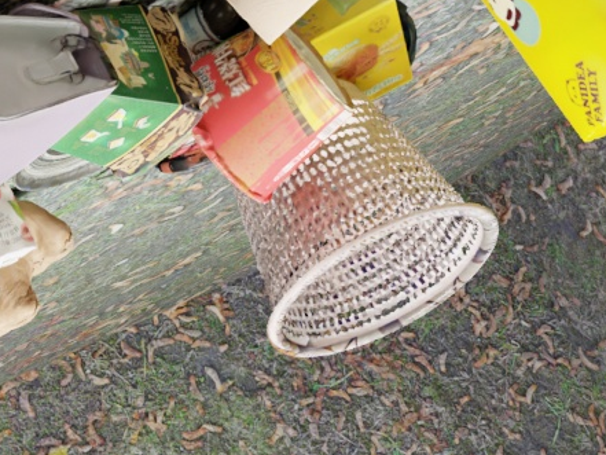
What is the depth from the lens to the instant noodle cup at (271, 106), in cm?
105.8
